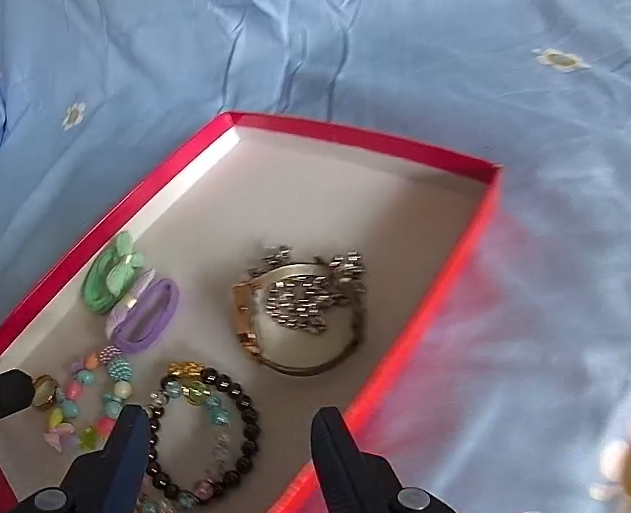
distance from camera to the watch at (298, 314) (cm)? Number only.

21

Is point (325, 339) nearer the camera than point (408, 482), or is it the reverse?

point (408, 482)

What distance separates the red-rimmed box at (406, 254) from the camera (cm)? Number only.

22

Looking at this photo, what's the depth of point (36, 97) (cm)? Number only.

57

